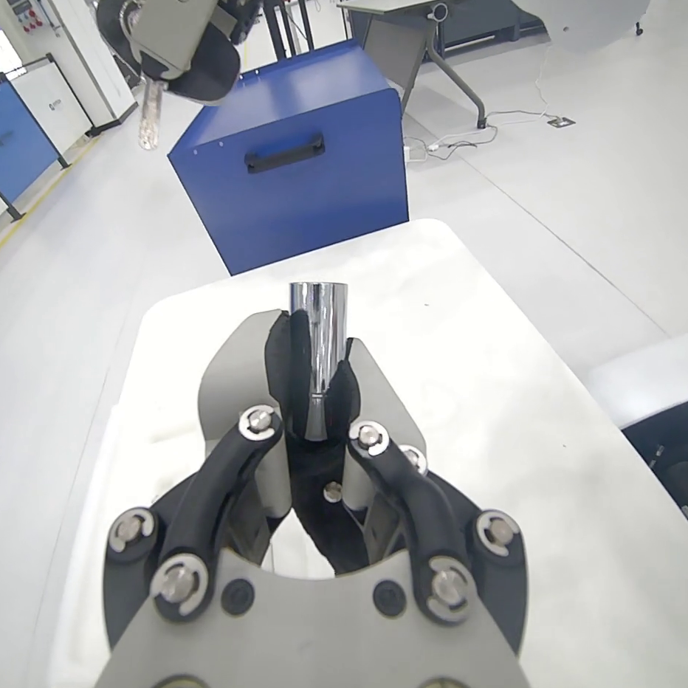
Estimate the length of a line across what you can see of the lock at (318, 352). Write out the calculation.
Actual span ≈ 4.9 cm
Opposite edges: (318, 282), (318, 440)
Span in pixels = 440 − 282 = 158 px
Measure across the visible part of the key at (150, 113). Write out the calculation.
Actual span ≈ 2.6 cm
Opposite edges: (146, 149), (154, 81)
Span in pixels = √((154 − 146)² + (149 − 81)²) = 68 px
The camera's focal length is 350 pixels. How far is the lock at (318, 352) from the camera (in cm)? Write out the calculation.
Distance = focal length × actual span / span in pixels = 350 × 4.9 / 158 = 10.9 cm
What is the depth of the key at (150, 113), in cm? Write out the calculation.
Distance = focal length × actual span / span in pixels = 350 × 2.6 / 68 = 13.4 cm
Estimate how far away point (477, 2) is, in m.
3.173
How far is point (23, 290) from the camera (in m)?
2.402
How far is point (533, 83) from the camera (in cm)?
258.0
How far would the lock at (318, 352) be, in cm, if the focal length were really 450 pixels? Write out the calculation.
Distance = focal length × actual span / span in pixels = 450 × 4.9 / 158 = 14.0 cm
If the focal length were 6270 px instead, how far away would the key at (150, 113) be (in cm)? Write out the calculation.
Distance = focal length × actual span / span in pixels = 6270 × 2.6 / 68 = 239.7 cm
